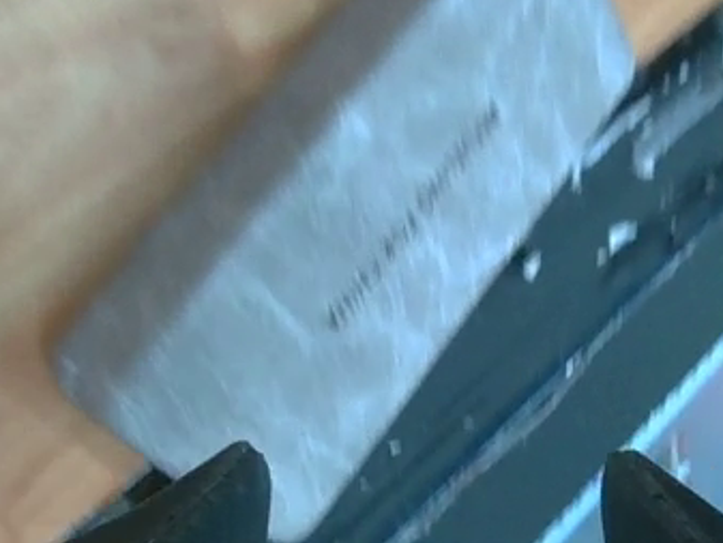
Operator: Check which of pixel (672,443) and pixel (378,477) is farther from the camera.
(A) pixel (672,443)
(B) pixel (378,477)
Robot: A
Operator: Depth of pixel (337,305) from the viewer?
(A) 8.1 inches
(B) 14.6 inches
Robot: A
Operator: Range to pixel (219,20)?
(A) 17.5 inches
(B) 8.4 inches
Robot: B
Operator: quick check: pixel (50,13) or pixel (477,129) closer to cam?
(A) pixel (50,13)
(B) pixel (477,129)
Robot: A
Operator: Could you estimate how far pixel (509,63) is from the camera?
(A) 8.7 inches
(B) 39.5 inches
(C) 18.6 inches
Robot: A
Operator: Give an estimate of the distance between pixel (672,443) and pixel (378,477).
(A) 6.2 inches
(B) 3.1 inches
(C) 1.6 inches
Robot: A
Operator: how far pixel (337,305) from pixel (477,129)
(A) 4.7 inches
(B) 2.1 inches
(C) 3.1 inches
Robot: B
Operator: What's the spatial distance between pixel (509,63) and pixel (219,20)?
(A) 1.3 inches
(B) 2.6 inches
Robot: B
